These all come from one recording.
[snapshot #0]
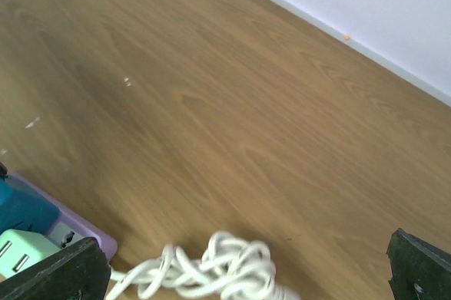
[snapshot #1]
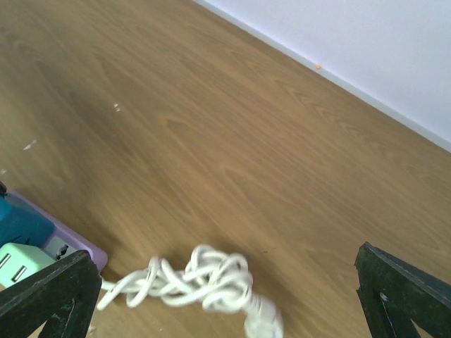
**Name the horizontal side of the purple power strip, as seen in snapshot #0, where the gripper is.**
right

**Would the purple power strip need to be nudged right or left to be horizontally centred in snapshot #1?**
right

